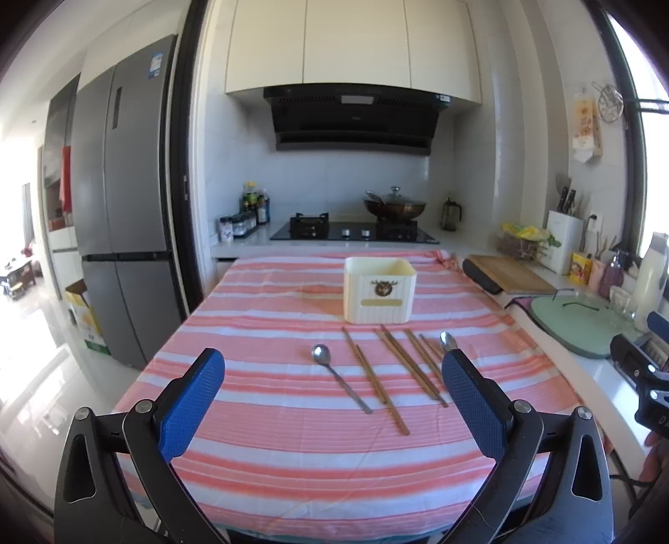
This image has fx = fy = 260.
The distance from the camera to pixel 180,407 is 7 cm.
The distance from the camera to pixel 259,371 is 44 cm.
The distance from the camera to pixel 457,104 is 102 cm.
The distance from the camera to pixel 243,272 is 90 cm.
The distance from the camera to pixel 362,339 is 55 cm.
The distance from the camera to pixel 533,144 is 81 cm.
